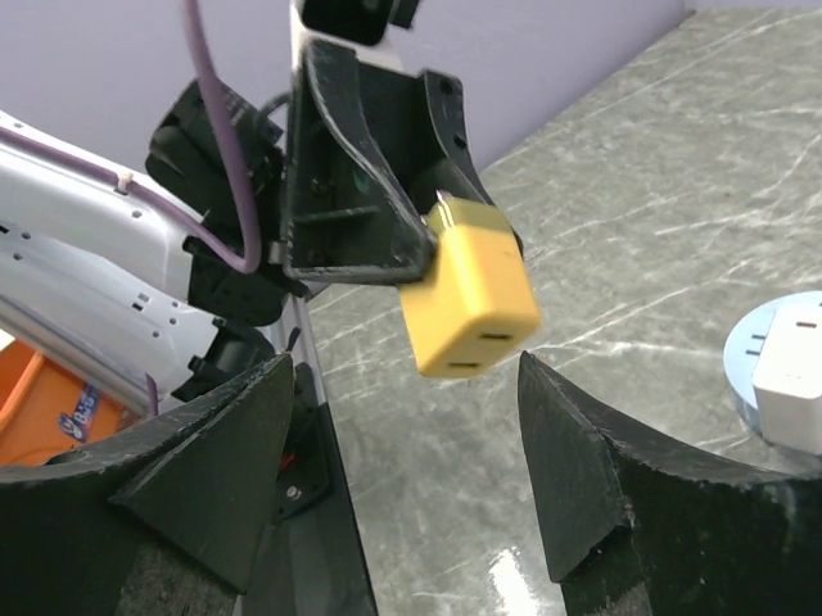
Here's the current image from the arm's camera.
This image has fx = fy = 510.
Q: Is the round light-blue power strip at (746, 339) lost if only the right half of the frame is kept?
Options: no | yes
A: no
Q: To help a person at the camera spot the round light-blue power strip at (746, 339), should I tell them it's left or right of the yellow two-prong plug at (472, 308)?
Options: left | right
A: right
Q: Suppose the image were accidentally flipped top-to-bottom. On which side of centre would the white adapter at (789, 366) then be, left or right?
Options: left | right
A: right
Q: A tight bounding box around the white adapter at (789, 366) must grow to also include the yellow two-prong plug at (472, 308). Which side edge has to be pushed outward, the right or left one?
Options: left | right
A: left
